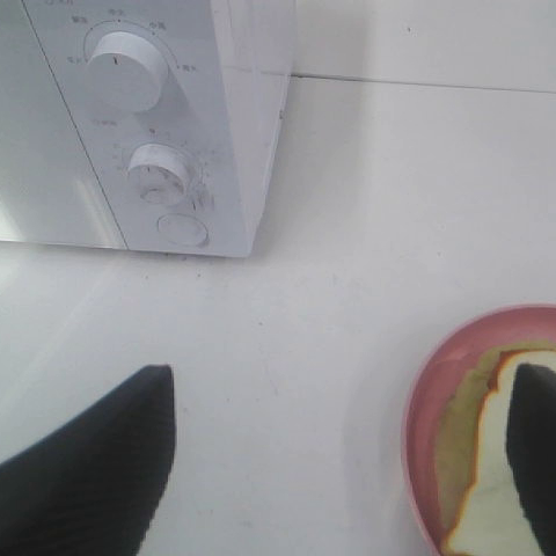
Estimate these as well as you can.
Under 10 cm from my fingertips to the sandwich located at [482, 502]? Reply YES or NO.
NO

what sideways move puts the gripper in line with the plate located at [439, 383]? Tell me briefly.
6.8 cm to the right, more or less.

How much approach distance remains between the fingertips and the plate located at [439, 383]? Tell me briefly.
Roughly 22.5 cm.

